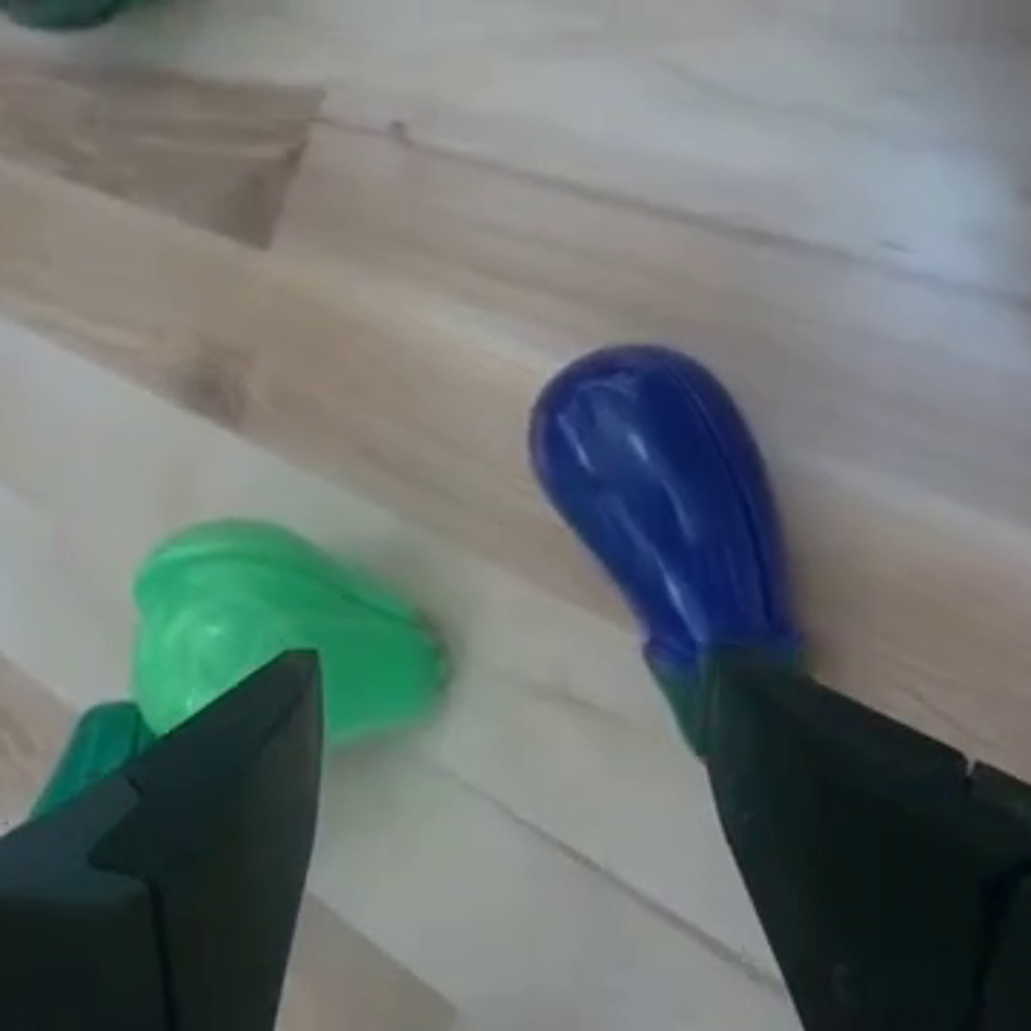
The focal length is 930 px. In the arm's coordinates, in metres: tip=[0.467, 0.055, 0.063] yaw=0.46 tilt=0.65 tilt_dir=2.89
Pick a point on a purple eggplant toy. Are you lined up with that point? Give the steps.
Purple eggplant toy: pixel (662, 531)
Spot straight below the gripper: (639, 647)
Gap right in the image ≈ 0.006 m
Gap up in the image ≈ 0.018 m
Image right, in the arm's axes = (cos(yaw), sin(yaw)) = (cos(0.46), sin(0.46)) = (0.896, 0.444)
Image up, in the arm's axes = (-sin(yaw), cos(yaw)) = (-0.444, 0.896)
Move = gap right × image right + gap up × image up = 0.006 × (0.896, 0.444) + 0.018 × (-0.444, 0.896) = (-0.003, 0.019) m
New position = tip + move = (0.467, 0.055) + (-0.003, 0.019) = (0.464, 0.074) m
Length of the move = √((-0.003)² + 0.019²) = 0.019 m
Lined up (within 0.02 m)? 0.019 < 0.02, so yes
